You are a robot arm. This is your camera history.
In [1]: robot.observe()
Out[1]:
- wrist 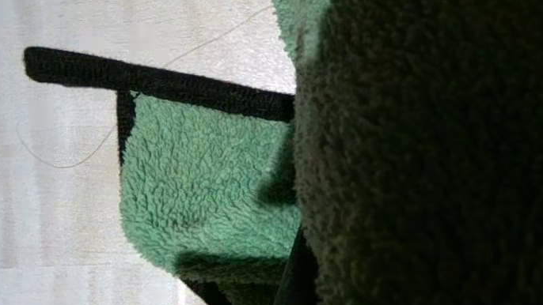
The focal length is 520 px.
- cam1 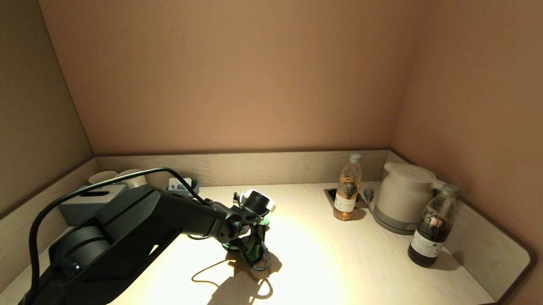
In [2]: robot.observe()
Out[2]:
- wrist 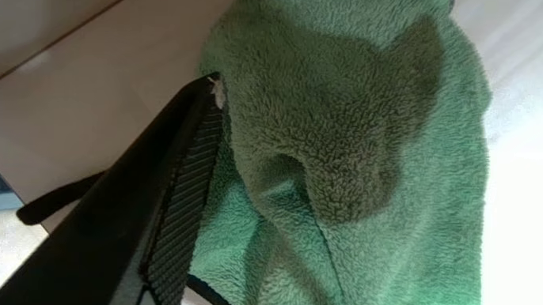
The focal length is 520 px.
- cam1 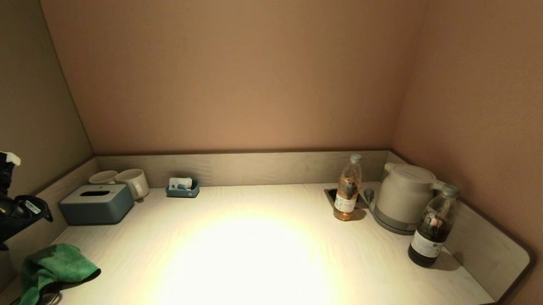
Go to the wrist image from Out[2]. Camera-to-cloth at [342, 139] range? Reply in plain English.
Somewhere near 6.7 inches.

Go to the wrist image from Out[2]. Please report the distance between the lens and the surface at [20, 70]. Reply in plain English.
It's about 9.4 inches away.

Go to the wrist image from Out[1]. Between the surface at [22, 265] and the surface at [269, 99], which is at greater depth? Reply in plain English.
The more distant is the surface at [22, 265].

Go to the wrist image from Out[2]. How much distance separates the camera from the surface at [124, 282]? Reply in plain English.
Roughly 3.0 inches from the viewpoint.

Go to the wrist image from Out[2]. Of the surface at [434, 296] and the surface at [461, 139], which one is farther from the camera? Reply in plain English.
The surface at [434, 296] sits farther back.

